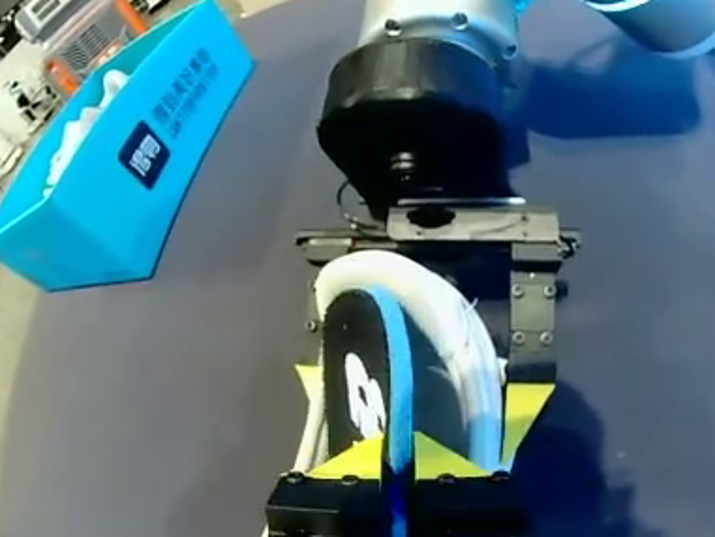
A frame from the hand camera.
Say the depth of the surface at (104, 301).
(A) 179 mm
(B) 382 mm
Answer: (B) 382 mm
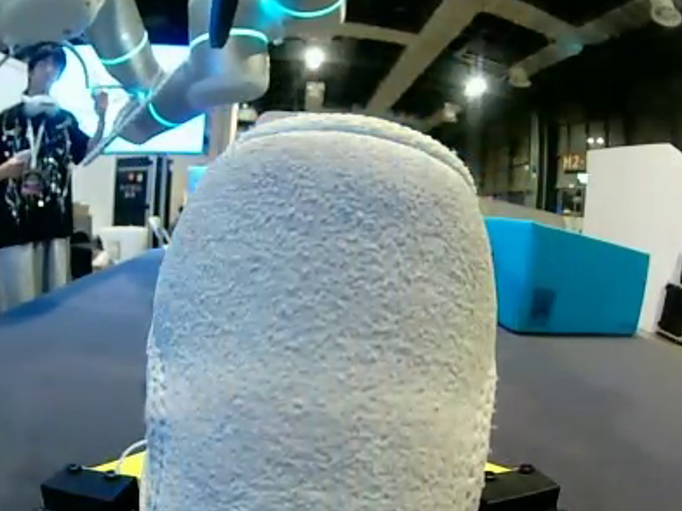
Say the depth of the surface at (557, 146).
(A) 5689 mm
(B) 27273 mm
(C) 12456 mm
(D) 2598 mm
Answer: (A) 5689 mm
